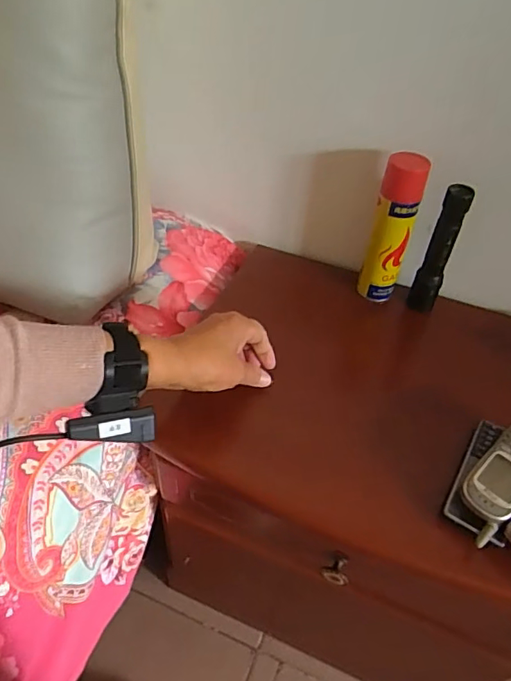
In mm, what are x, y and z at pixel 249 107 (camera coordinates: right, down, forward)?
(-9, -328, 705)

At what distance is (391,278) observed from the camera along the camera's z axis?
1.949 ft

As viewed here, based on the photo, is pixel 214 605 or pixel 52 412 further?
pixel 214 605

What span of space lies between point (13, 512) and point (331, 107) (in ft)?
1.99

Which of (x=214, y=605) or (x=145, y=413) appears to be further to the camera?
(x=214, y=605)

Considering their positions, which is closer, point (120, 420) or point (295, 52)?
point (120, 420)

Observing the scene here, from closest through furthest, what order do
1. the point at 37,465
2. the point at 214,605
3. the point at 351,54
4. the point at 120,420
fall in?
the point at 120,420, the point at 37,465, the point at 351,54, the point at 214,605

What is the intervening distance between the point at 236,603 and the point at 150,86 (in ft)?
2.56

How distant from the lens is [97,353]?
1.228 feet

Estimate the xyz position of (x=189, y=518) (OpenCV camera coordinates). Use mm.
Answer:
(-79, 213, 598)

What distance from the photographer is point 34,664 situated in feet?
1.64

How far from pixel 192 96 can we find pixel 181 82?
3.0cm

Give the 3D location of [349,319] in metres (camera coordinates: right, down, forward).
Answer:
(0.118, -0.027, 0.628)

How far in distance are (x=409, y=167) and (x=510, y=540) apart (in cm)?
34.9

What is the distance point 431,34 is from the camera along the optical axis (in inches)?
22.34

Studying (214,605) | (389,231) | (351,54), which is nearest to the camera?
(389,231)

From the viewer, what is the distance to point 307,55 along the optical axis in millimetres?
617

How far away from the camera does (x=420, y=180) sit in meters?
0.50

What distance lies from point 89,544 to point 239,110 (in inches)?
23.21

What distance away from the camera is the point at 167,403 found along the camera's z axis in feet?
1.77

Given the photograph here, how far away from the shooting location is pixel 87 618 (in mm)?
580

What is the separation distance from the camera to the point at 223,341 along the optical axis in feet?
1.45

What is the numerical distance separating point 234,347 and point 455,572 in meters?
0.26
